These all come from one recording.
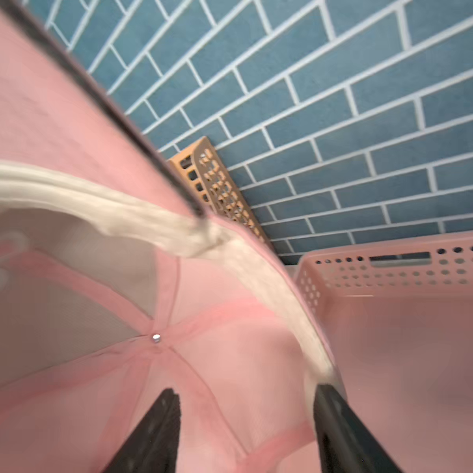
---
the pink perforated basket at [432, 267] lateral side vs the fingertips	right
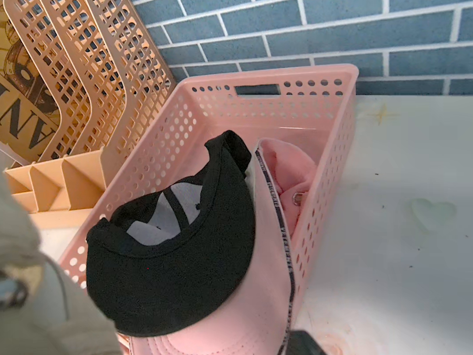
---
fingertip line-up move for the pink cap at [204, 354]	right 0.7 cm and down 11.3 cm
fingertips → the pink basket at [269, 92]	37.9 cm
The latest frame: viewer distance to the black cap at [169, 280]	25.3 cm
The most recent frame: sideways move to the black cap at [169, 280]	left 2.1 cm
